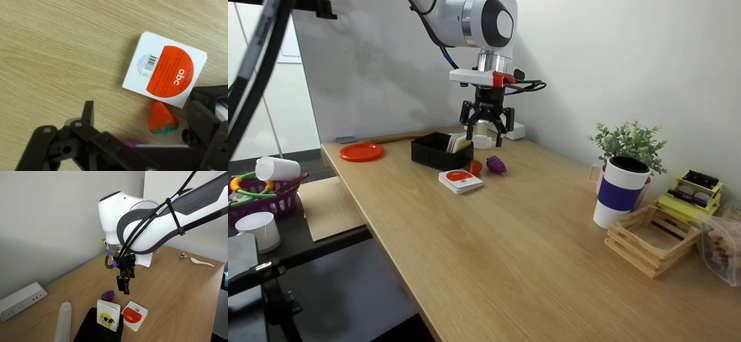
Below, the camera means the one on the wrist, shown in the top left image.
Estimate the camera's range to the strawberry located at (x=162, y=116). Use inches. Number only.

9.9

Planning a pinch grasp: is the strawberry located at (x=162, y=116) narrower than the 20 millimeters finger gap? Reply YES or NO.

NO.

